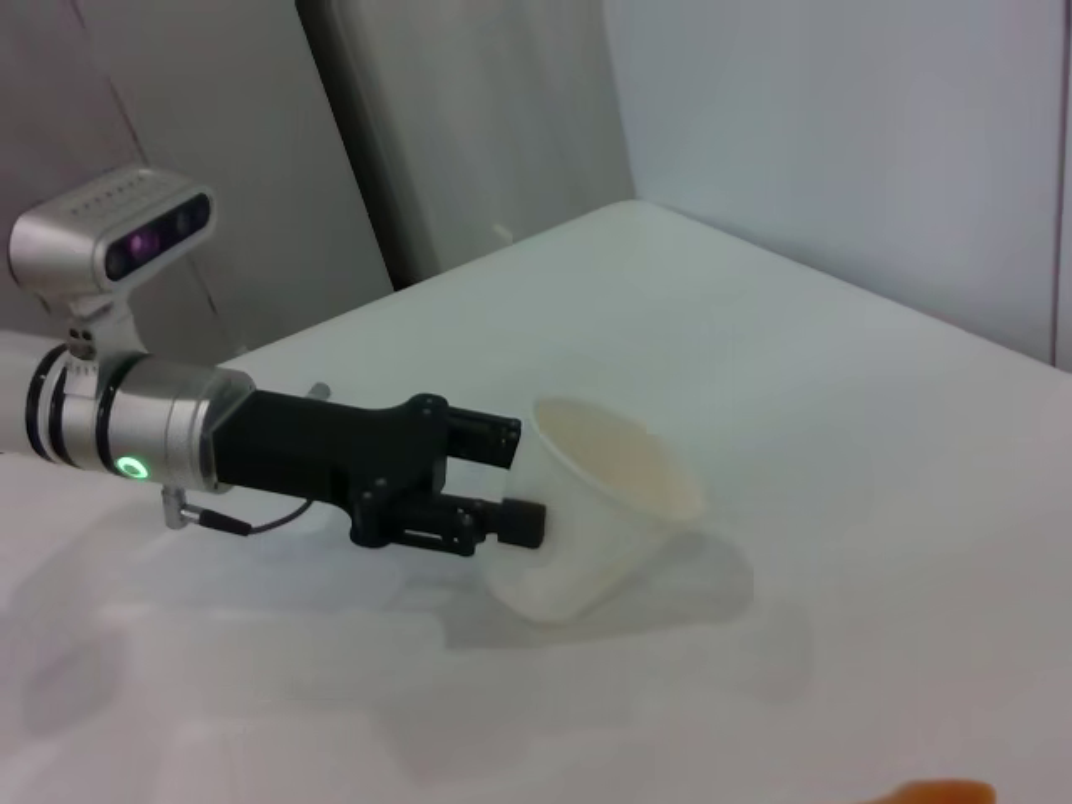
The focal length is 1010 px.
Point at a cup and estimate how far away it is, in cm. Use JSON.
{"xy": [593, 503], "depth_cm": 42.9}
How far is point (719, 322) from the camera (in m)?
0.68
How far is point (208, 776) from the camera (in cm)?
43.3
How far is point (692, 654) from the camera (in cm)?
43.8
